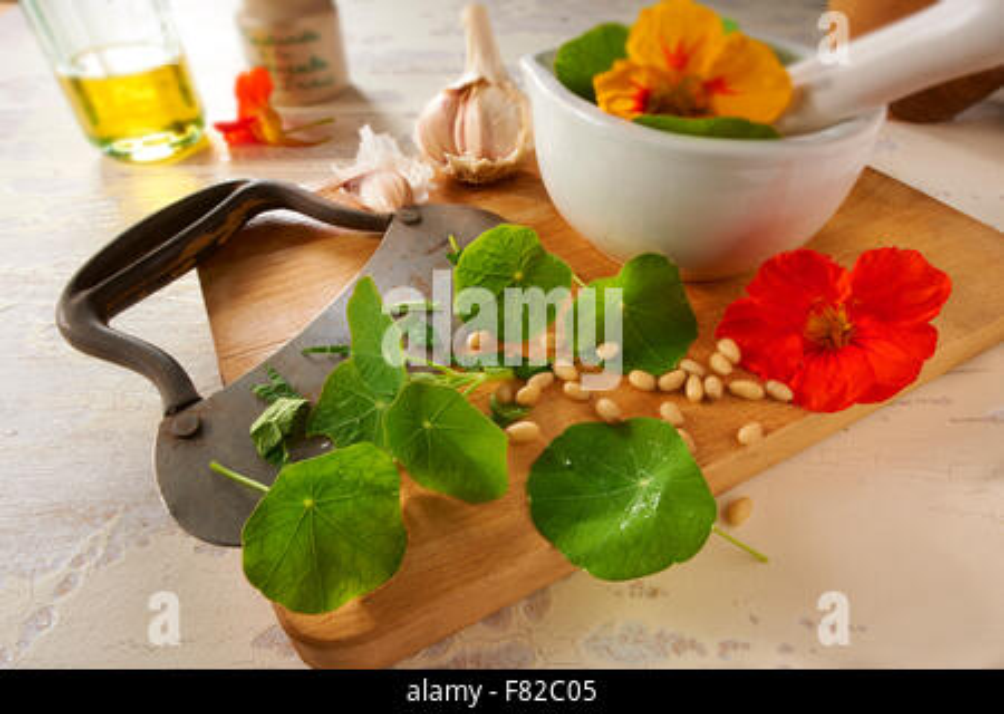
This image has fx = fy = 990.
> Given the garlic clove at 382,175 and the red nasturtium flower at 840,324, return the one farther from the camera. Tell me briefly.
The garlic clove, by depth.
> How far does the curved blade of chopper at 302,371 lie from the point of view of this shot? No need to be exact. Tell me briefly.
Somewhere near 12 in.
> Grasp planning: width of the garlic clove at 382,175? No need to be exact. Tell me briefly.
Around 1 in across.
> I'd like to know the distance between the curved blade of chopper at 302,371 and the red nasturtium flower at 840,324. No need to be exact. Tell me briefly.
About 6 in, straight-line.
